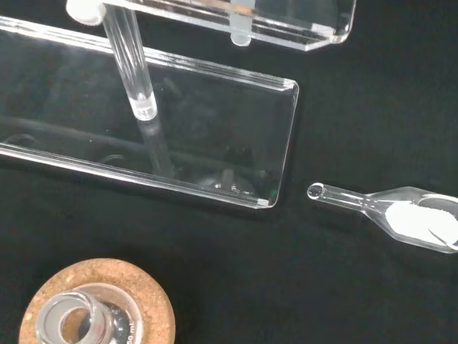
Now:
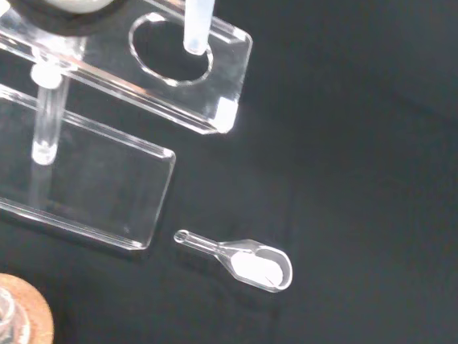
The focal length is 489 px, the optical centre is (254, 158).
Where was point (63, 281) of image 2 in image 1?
[183, 254]
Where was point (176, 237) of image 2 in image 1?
[309, 192]
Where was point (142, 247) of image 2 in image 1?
[270, 204]
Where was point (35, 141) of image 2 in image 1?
[129, 95]
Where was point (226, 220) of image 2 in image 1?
[373, 162]
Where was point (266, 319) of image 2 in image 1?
[441, 287]
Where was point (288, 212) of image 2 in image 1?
out of view
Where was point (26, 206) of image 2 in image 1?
[134, 171]
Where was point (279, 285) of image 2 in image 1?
[456, 244]
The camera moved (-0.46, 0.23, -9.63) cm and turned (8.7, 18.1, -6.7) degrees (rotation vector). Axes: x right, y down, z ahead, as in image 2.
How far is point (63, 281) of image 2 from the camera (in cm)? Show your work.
In image 1: (183, 254)
Lens distortion: small
With the camera's turn undone = (183, 254) rotated by (-8.7, -18.1, 6.7) degrees = (-14, 330)
Parallax in x = -14 − 63 = -77 px
Pixels from centre = -14 − 254 = -268 px
Depth = (focal length × move right − pixels from centre × move ahead) / parallax = (489 × (-0.46) − (-268) × (-9.63)) / (-77) = (-224.94 − 2580.84) / (-77) = -2805.78 / (-77) = 36.4 cm
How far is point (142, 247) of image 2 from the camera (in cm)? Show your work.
In image 1: (270, 204)
Lens distortion: small
With the camera's turn undone = (270, 204) rotated by (-8.7, -18.1, 6.7) degrees = (99, 277)
Parallax in x = 99 − 142 = -43 px
Pixels from centre = 99 − 254 = -155 px
Depth = (focal length × move right − pixels from centre × move ahead) / parallax = (489 × (-0.46) − (-155) × (-9.63)) / (-43) = (-224.94 − 1492.65) / (-43) = -1717.59 / (-43) = 39.9 cm
